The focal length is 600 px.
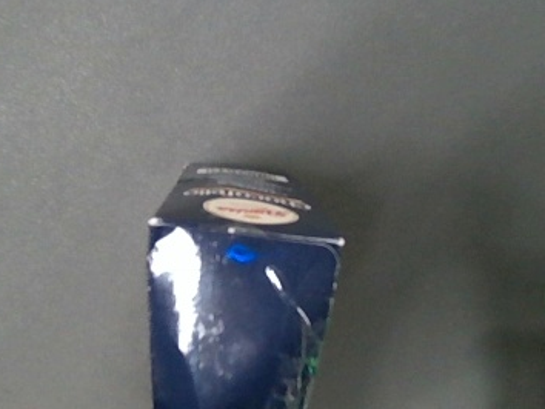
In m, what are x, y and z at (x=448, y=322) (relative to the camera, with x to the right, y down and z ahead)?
(0.073, 0.049, 0.241)

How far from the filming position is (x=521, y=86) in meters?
0.227

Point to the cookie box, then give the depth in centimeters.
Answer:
[244, 402], 11.5 centimeters

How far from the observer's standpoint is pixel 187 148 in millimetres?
228

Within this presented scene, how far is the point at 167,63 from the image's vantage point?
22.4cm

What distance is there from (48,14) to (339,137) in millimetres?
113

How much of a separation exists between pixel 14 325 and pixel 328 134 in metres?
0.146

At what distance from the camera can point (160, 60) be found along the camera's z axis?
0.733ft

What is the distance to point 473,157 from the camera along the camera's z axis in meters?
0.231

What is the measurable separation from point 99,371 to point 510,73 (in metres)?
0.199

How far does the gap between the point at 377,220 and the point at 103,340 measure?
0.121 metres

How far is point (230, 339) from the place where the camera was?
11.4 centimetres

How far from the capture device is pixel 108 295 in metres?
0.237

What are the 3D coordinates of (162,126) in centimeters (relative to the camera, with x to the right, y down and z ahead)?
(-4.1, -2.8, 22.7)

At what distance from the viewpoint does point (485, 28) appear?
0.733 feet
